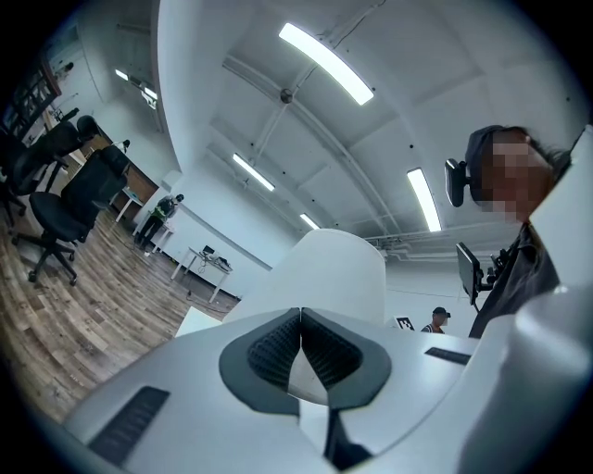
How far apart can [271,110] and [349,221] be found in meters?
3.278

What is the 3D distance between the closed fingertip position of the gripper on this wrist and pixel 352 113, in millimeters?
2661

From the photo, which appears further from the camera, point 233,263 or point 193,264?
point 233,263

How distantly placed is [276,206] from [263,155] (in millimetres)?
1622

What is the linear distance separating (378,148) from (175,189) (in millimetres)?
5037

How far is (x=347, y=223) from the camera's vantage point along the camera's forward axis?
3.923 metres

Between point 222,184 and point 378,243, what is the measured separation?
4.809 meters

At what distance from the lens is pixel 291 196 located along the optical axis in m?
3.712

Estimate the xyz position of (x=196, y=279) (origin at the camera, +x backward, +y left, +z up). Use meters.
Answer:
(-3.246, 2.759, -1.135)

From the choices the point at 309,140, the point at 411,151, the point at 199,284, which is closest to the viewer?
the point at 411,151

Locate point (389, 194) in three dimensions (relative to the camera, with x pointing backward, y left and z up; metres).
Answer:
(-2.568, -1.906, 0.895)

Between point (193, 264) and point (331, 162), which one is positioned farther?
point (193, 264)

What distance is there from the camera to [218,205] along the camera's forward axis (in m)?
3.787

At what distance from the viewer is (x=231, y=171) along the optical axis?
3.768 meters

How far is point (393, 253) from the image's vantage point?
307.9 centimetres

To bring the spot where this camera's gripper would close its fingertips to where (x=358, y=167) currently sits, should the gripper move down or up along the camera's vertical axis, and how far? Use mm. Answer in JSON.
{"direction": "up", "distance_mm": 1331}

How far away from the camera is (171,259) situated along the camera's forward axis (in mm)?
3106

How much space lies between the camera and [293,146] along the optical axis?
2653 millimetres

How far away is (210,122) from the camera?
2.575m

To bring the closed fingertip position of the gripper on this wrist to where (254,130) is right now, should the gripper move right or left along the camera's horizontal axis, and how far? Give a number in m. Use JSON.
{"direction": "left", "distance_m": 1.009}

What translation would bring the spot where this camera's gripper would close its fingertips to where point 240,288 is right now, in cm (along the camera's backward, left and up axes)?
(-389.7, 179.6, -152.2)

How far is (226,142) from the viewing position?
2.978 meters

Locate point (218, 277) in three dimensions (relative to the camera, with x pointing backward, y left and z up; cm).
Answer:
(-361.4, 229.3, -114.1)

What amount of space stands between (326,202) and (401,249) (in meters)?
2.211

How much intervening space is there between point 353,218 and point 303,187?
1.587 metres

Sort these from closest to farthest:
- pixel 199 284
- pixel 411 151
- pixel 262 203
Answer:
pixel 411 151 < pixel 199 284 < pixel 262 203

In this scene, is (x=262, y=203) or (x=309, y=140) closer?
(x=309, y=140)
